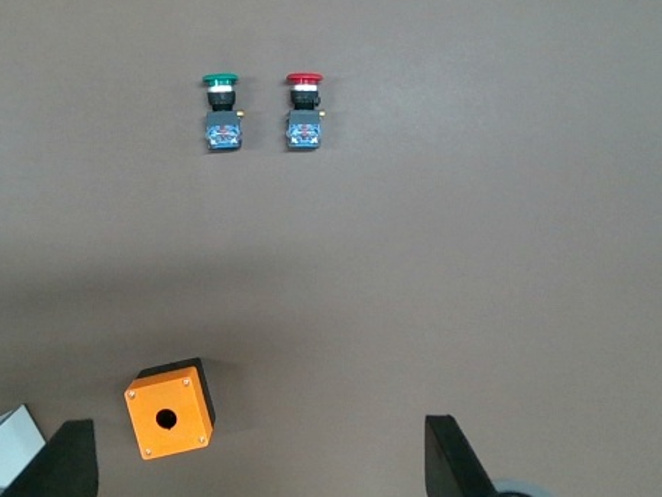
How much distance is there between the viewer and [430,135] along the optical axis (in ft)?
2.031

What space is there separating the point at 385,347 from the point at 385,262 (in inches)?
3.90

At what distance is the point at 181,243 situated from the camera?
24.34 inches

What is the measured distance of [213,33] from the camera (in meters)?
0.586

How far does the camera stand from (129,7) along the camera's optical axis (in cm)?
57.6

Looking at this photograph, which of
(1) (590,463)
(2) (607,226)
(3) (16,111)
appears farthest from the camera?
(1) (590,463)

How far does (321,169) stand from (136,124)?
0.209 metres

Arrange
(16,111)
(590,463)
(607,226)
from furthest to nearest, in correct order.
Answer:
(590,463), (607,226), (16,111)

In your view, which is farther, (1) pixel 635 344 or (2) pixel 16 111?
(1) pixel 635 344

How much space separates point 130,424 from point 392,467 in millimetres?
311

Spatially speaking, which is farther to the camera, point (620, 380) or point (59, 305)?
point (620, 380)

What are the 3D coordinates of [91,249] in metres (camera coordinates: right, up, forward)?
(-0.268, -0.001, 0.612)

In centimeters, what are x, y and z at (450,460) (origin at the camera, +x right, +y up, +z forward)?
(2.6, -4.7, 12.8)

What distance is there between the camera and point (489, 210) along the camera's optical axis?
2.087 ft

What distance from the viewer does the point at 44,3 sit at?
0.569m

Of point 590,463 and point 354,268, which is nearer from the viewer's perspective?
point 354,268

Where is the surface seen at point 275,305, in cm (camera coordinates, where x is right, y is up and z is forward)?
(-6.4, -6.4, 63.6)

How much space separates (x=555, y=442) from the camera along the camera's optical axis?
683 millimetres

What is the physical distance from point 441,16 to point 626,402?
1.620 feet

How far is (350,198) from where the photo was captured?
62.4cm

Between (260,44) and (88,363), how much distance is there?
0.409m

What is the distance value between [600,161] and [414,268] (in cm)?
24.0

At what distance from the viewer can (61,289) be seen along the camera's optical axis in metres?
0.616
